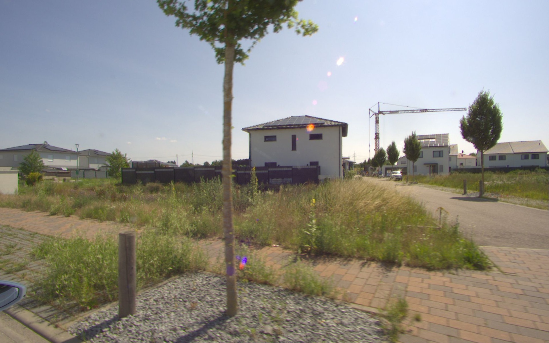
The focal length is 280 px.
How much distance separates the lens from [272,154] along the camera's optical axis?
3260 cm

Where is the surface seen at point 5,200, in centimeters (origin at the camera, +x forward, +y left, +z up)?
(1404, 1345, -114)

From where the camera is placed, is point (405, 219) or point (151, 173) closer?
point (405, 219)

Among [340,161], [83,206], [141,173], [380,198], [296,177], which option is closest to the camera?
[380,198]

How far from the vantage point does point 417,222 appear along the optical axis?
21.5ft

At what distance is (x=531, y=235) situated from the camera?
6.01 metres

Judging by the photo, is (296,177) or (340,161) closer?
(296,177)

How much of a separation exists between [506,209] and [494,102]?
30.6 feet

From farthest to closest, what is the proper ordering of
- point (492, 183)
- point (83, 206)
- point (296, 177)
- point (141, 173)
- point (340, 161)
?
1. point (141, 173)
2. point (340, 161)
3. point (296, 177)
4. point (492, 183)
5. point (83, 206)

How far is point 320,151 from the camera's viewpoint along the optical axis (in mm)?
31265

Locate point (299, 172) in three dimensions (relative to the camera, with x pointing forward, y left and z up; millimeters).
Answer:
(28259, -2472, 397)

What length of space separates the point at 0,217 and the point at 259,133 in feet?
83.0

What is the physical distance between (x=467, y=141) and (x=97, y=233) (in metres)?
19.4

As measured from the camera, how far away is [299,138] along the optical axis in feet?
104

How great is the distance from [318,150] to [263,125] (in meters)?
7.38

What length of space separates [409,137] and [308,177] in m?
14.5

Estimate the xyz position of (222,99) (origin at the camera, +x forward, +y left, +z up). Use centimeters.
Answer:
(259, 48, 69)

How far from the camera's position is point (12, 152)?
5746 centimetres

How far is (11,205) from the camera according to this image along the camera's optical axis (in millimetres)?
12448

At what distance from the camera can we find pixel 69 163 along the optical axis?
6185cm

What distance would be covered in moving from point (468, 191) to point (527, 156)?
79.5 meters

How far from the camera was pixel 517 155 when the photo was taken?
254ft

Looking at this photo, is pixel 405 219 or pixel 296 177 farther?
pixel 296 177
